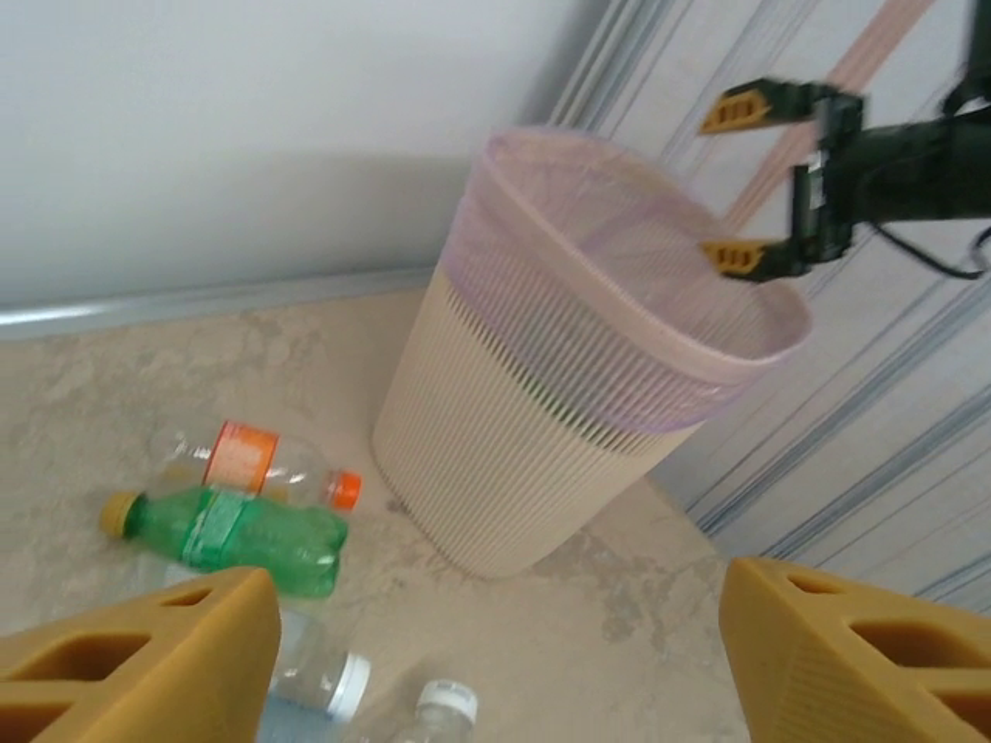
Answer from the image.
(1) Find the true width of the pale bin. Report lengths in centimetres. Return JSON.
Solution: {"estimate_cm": 21.8}
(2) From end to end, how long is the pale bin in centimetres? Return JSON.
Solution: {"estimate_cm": 37.1}
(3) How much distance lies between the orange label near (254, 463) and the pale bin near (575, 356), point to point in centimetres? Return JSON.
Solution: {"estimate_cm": 24.7}
